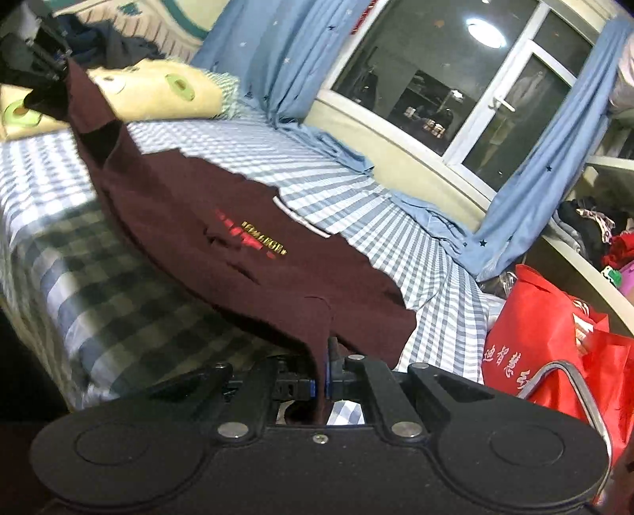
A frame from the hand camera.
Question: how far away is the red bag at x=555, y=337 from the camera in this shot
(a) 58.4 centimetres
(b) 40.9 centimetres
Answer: b

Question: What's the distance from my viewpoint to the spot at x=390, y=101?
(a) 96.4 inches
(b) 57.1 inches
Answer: b

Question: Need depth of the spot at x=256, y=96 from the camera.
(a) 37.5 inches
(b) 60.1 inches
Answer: b

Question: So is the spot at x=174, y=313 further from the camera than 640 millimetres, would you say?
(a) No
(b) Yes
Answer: a

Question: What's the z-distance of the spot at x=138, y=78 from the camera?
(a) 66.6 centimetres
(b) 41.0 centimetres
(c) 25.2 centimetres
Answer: a

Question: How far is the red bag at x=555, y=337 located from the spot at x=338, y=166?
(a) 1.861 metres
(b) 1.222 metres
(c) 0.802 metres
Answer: b

